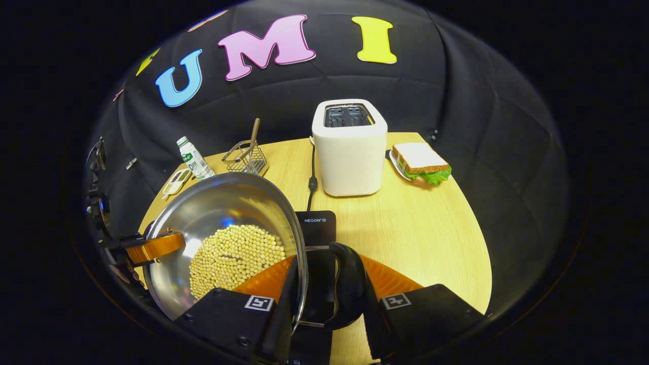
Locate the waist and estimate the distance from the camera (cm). I can't see the waist here.
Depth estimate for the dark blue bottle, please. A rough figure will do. I can't see the dark blue bottle here.
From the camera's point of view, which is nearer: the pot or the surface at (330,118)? The pot.
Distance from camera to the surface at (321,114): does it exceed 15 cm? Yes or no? Yes.
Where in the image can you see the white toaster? (350,146)
